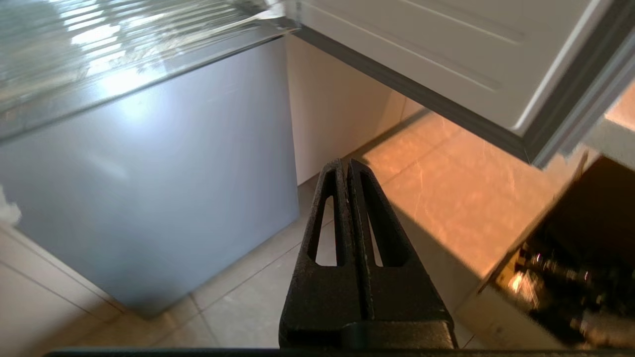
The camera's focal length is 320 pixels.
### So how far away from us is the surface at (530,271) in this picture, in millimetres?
1059 millimeters

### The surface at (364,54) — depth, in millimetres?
450 millimeters

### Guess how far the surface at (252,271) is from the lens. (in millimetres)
1108 millimeters

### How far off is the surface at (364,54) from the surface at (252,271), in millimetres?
875 millimeters

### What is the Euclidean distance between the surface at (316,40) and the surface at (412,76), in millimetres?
171 millimeters

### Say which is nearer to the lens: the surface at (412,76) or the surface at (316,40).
The surface at (412,76)

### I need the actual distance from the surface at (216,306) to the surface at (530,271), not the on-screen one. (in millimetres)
1053 millimeters

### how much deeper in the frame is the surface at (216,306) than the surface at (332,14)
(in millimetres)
592 millimeters

